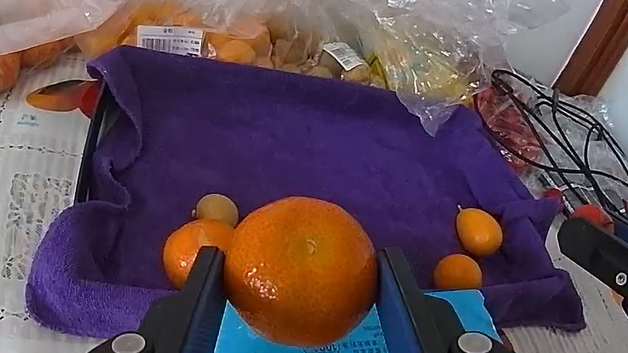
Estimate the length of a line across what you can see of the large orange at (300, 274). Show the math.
Physical span ≈ 3.9 cm
Endpoints: (300, 197), (300, 346)
Span in the image = 346 − 197 = 149 px
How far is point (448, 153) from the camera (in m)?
0.407
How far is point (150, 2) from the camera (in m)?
0.323
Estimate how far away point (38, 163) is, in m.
0.259
